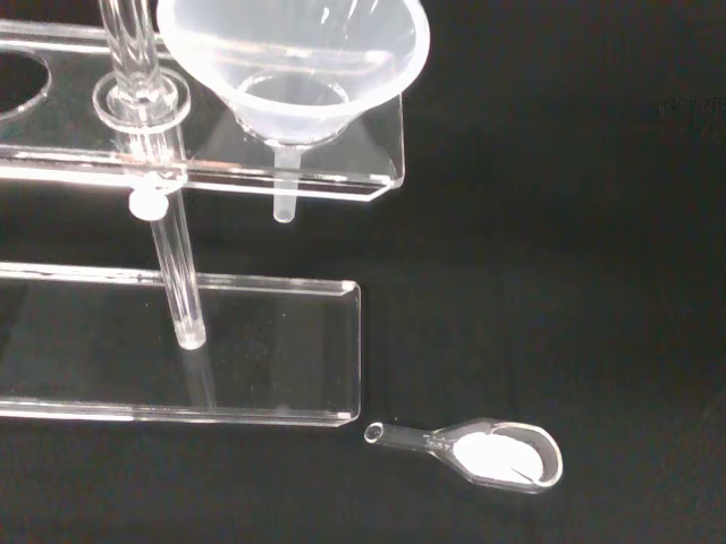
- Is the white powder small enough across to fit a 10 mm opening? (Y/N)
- N
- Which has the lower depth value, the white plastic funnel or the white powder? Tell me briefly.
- The white plastic funnel, it seems.
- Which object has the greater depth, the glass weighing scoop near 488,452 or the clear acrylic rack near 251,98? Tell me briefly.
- The glass weighing scoop is more distant.
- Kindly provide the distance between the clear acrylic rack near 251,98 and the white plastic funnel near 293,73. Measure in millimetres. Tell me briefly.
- Close to 55 mm.
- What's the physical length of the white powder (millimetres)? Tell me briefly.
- 50 mm end to end.
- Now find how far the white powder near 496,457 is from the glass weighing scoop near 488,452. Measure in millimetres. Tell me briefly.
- Roughly 5 mm in a straight line.
